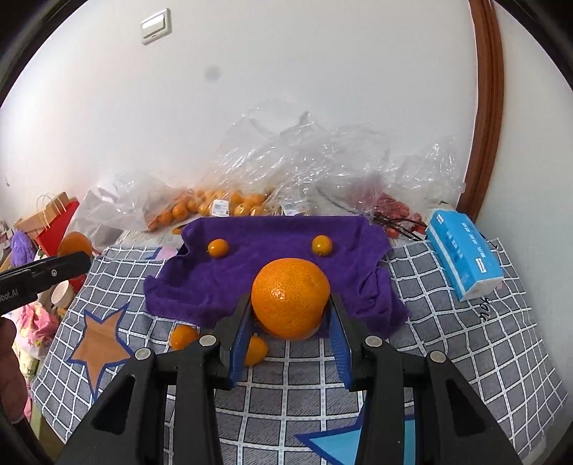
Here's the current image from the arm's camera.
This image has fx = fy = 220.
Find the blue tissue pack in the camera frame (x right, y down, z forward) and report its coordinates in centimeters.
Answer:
(25.9, 4.1, 23.0)
